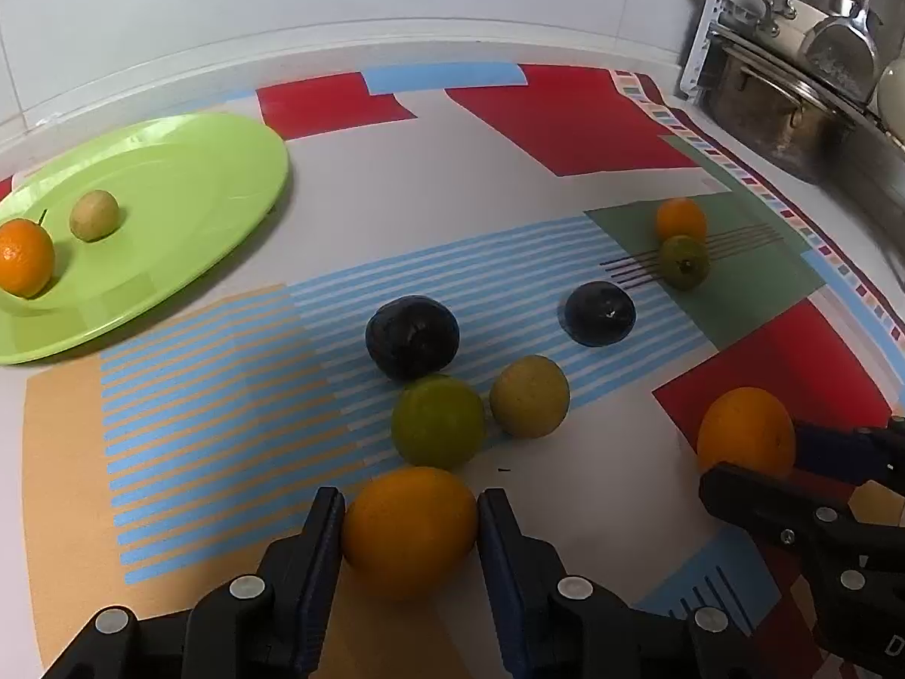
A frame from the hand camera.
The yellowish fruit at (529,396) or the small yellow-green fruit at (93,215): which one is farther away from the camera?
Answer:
the small yellow-green fruit
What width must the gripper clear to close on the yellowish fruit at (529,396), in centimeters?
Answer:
approx. 2.6 cm
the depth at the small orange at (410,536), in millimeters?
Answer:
approx. 98 mm
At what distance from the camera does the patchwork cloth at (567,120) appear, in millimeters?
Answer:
approx. 317 mm
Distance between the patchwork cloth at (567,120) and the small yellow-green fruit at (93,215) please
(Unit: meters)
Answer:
approx. 0.341 m
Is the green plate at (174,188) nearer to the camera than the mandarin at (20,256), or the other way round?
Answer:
the mandarin
